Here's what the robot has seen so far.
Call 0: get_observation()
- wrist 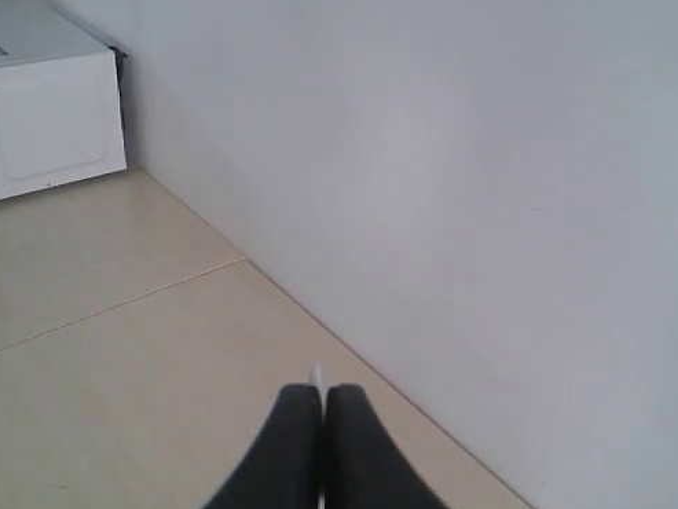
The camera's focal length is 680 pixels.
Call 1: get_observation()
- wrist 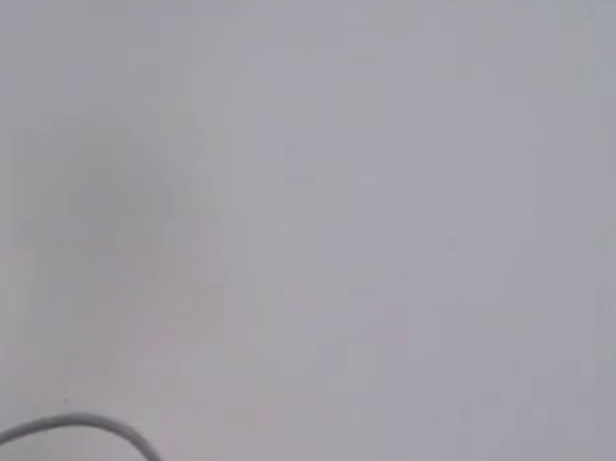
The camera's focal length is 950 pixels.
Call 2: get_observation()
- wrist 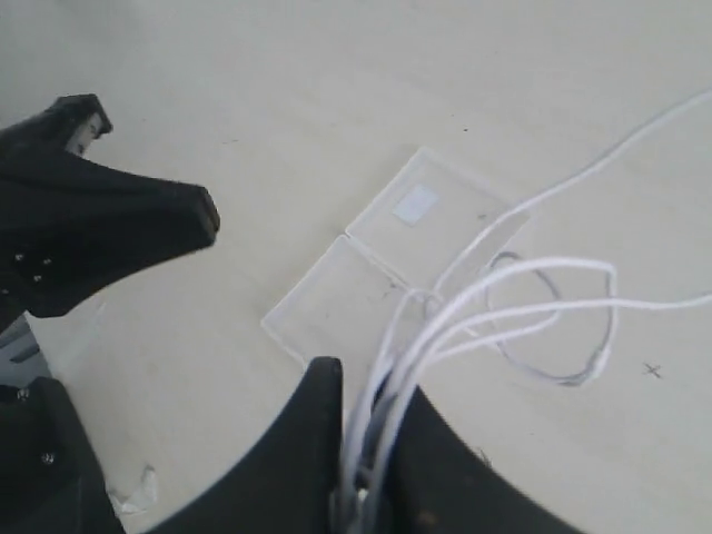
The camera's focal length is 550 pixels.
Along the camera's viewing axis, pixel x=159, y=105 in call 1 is 54.1 centimetres out.
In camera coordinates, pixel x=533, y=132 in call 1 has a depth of 50.3 centimetres.
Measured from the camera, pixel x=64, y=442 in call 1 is 69.5 centimetres away.
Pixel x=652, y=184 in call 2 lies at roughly 35.6 centimetres from the camera.
